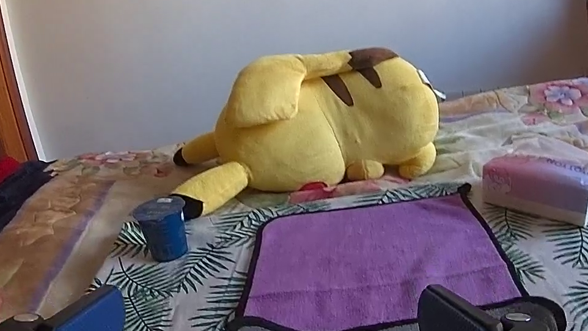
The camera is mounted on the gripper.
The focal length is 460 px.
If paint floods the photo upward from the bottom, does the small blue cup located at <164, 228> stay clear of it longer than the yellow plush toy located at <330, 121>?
no
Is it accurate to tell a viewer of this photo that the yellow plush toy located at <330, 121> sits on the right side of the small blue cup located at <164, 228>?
yes
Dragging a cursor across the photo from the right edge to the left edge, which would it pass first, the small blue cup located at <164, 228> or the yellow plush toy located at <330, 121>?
the yellow plush toy
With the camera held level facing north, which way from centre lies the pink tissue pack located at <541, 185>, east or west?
east
